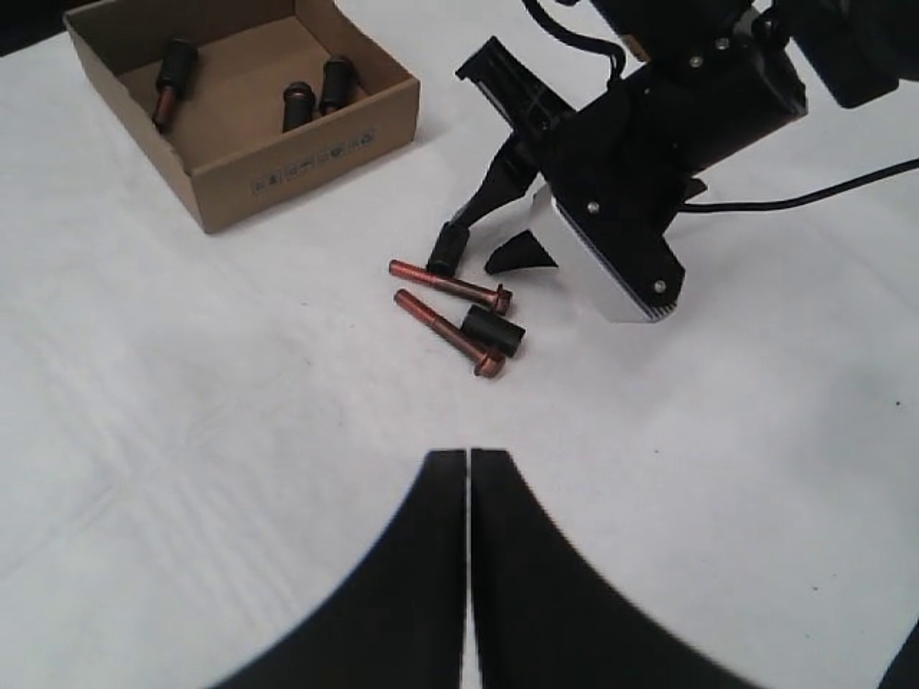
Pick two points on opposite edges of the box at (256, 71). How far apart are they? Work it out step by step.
True size ≈ 15.4 cm
Endpoints: (128, 130), (355, 26)
Size in the image = √((355 − 128)² + (130 − 26)²) = 250 px
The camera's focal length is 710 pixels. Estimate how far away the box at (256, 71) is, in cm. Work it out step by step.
Distance from the camera = focal length × true size / size in the image = 710 × 15.4 / 250 = 43.7 cm
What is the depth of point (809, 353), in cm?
43.1
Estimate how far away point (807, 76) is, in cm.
56.5
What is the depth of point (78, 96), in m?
0.45
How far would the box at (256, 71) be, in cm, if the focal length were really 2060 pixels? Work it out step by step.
Distance from the camera = focal length × true size / size in the image = 2060 × 15.4 / 250 = 126.9 cm
